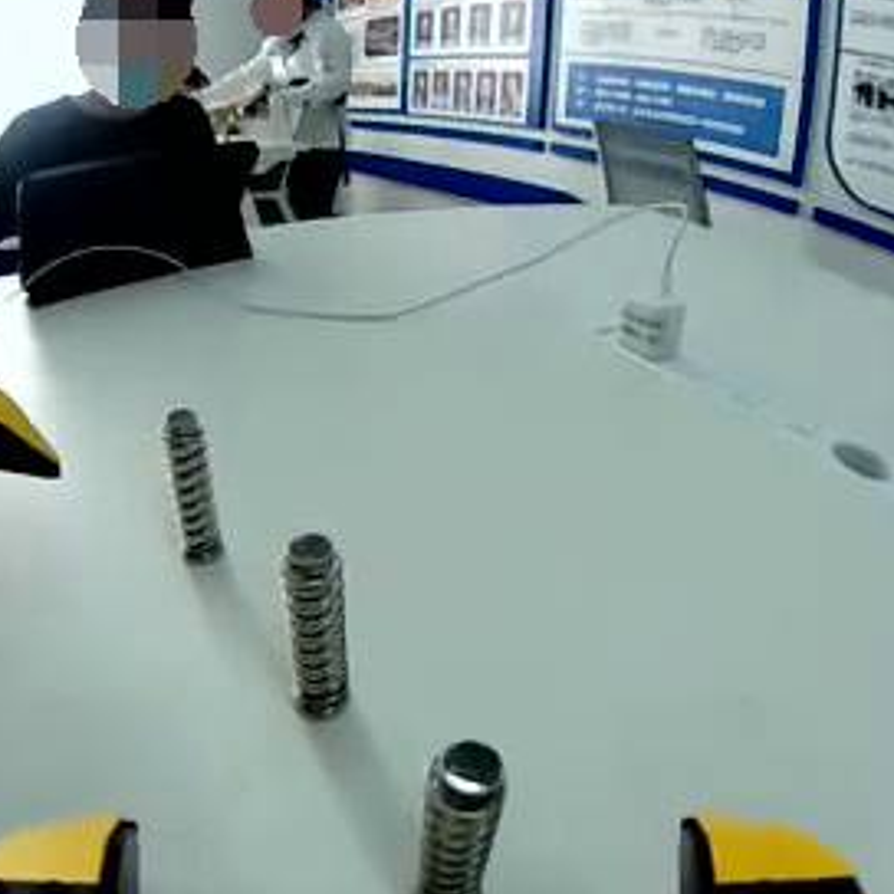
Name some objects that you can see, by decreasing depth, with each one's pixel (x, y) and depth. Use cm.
1. gray mesh chair: [642, 165], 176.8 cm
2. black laptop: [133, 218], 55.6 cm
3. metal spring: [185, 445], 22.5 cm
4. metal spring: [313, 586], 16.8 cm

